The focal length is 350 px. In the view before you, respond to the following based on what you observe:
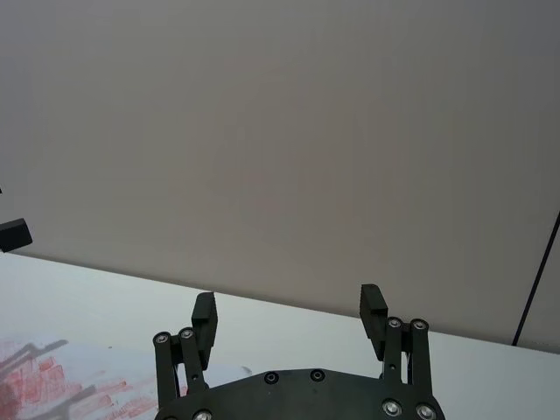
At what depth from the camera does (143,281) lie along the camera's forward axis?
462mm

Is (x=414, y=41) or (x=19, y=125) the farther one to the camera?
(x=19, y=125)

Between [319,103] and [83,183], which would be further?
[83,183]

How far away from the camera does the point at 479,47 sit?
32.9 centimetres

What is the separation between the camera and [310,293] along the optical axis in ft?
1.51

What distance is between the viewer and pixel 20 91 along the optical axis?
0.45 meters

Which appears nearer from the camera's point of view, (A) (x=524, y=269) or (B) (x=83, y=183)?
(A) (x=524, y=269)

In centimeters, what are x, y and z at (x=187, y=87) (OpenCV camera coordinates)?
(-11.0, -14.3, 40.0)

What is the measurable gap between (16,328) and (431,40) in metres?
0.53

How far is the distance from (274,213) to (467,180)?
22.0 centimetres

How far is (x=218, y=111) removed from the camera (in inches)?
15.79

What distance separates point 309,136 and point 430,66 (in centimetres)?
13.9

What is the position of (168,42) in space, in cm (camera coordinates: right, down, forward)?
(-12.9, -19.1, 38.9)

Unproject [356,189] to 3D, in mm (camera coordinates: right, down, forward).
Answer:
(86, -24, 395)

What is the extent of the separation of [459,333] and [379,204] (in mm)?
208

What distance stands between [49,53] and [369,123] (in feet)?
1.31

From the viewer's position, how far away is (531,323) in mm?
415

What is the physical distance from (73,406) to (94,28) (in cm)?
40.5

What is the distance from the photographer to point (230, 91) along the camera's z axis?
39.0cm

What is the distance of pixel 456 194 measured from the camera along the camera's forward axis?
1.227 feet

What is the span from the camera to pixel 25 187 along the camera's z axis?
0.50 meters
